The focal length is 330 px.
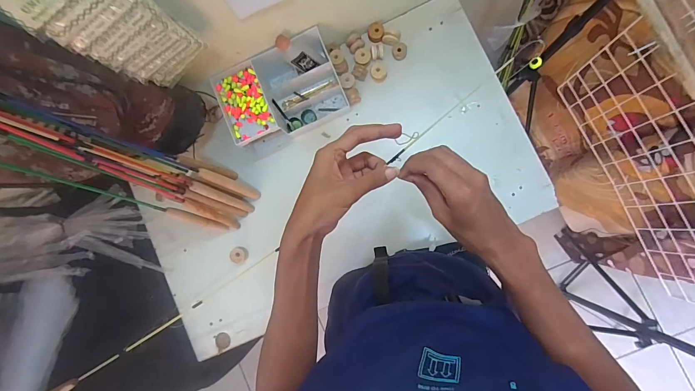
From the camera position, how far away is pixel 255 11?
0.503 m

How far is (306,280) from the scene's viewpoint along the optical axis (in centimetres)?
36.6

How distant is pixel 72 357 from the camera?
732mm

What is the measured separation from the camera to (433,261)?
0.511 meters

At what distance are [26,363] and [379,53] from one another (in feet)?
3.316

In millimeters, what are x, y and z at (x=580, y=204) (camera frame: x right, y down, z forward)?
(772, 31, 1086)

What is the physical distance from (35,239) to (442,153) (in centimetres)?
86.5

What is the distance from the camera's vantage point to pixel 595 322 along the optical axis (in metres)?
1.227

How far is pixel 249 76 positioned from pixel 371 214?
0.359 meters

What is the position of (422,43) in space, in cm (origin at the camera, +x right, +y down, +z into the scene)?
(15.8, -31.8, 68.8)

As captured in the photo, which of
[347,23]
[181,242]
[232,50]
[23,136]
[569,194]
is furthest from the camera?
[569,194]

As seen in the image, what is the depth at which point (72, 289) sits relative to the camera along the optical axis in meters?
0.724

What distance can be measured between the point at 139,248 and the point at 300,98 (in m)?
0.478

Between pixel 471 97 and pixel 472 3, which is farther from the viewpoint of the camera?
pixel 472 3

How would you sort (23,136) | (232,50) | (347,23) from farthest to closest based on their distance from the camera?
1. (347,23)
2. (232,50)
3. (23,136)

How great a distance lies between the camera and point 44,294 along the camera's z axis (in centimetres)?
72.6

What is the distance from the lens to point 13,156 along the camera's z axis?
13.99 inches

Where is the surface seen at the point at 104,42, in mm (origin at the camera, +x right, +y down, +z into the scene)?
(-276, -174, 373)

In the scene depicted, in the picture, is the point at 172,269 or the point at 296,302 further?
the point at 172,269

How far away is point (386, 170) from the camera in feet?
1.187

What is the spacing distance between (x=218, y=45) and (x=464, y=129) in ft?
1.606

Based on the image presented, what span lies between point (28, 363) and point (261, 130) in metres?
0.729
